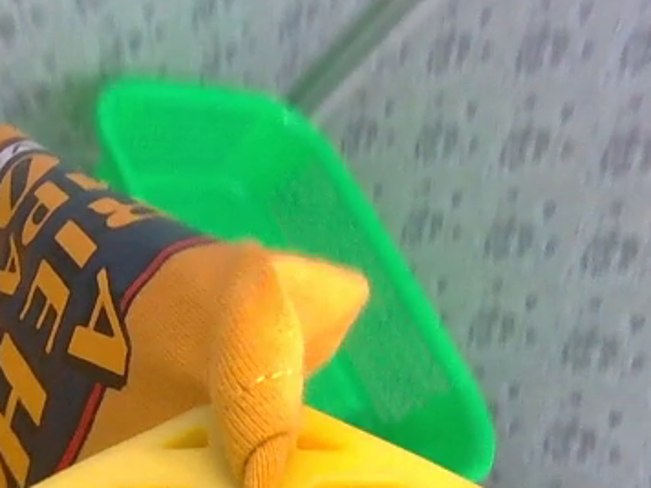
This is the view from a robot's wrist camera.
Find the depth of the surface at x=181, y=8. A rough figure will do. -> 55 cm
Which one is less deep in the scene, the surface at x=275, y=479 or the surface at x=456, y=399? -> The surface at x=275, y=479
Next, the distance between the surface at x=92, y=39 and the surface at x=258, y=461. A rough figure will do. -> 52 cm
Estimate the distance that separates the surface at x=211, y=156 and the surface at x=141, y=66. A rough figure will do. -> 12 cm
